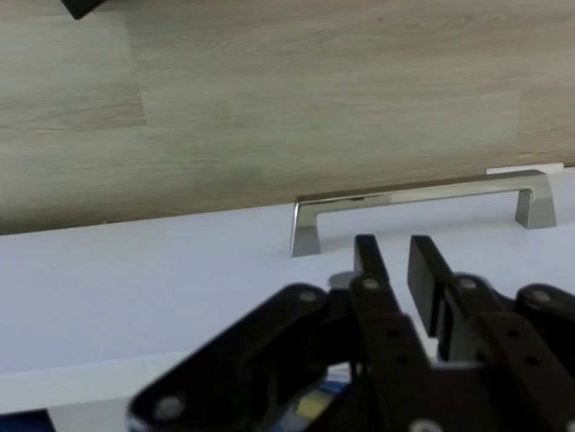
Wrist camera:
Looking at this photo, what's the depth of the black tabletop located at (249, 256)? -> I can't spot any black tabletop.
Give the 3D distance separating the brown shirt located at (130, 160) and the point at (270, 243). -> No brown shirt in view, so I can't say.
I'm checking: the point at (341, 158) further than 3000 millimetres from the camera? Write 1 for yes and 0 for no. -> 0
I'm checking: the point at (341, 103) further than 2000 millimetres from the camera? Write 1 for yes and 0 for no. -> 0
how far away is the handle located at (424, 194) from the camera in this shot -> Approximately 243 millimetres.
